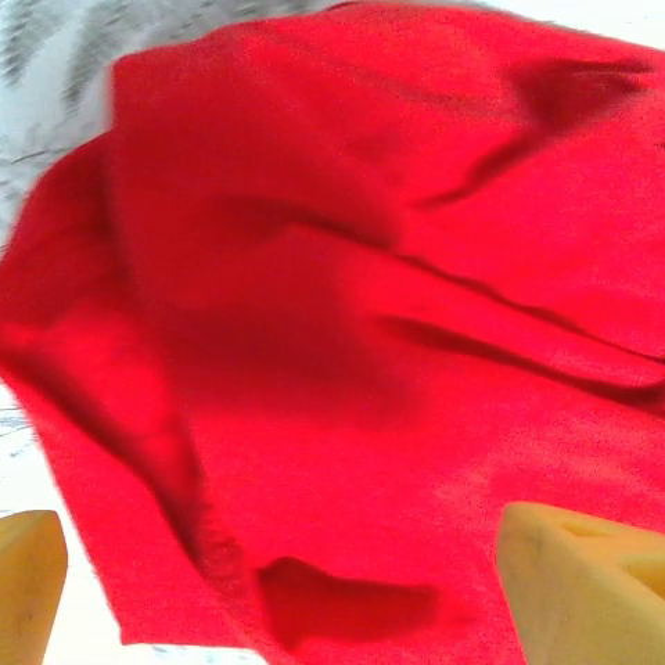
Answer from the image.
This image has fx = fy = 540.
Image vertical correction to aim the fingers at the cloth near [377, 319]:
Up
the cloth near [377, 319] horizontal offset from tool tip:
Right 0.03 m
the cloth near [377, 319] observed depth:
0.14 m
